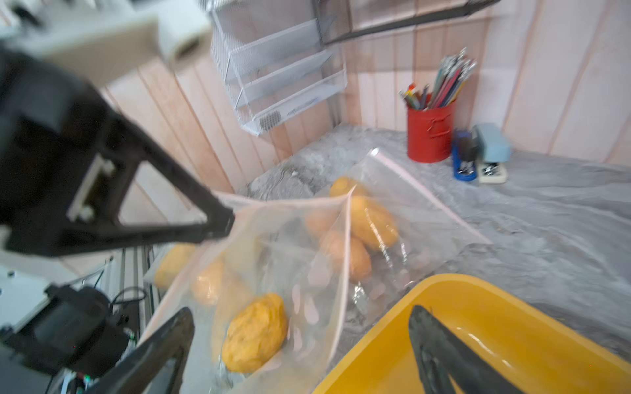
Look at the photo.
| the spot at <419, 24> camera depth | 40.1 centimeters |
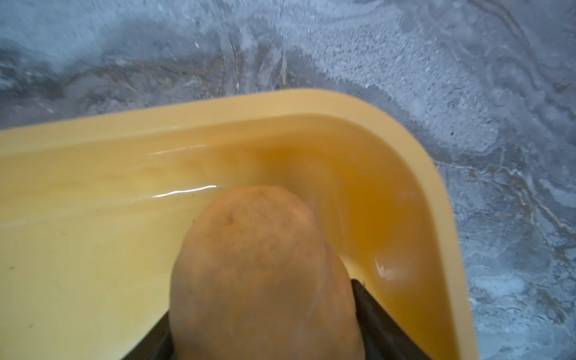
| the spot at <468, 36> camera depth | 14.6 centimeters |
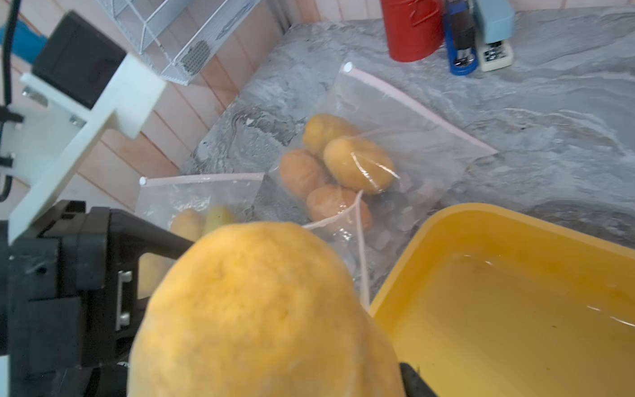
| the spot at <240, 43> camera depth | 75.5 centimeters |
